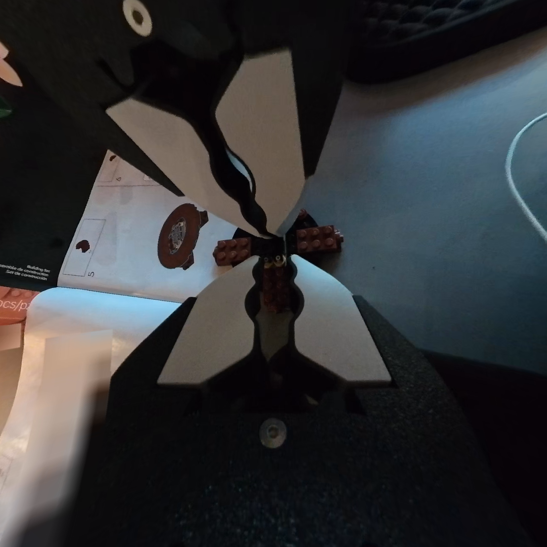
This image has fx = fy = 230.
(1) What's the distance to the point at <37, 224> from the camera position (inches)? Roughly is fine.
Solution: 7 inches
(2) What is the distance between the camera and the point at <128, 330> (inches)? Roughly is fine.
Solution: 7 inches
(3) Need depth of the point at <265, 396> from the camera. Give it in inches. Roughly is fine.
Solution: 5 inches
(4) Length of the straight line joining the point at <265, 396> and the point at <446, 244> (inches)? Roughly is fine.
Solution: 5 inches
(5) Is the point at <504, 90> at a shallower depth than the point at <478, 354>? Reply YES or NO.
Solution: NO
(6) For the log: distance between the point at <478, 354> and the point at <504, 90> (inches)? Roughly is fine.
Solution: 7 inches
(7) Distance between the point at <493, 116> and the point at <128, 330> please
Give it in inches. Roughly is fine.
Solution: 11 inches
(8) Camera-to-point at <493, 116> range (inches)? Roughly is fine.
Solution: 6 inches
